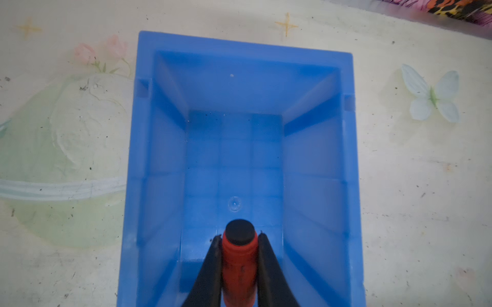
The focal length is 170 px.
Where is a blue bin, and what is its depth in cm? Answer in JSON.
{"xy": [243, 142], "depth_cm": 22.3}
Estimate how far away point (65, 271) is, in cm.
18.9
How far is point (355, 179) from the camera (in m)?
0.119
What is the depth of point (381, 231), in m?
0.238
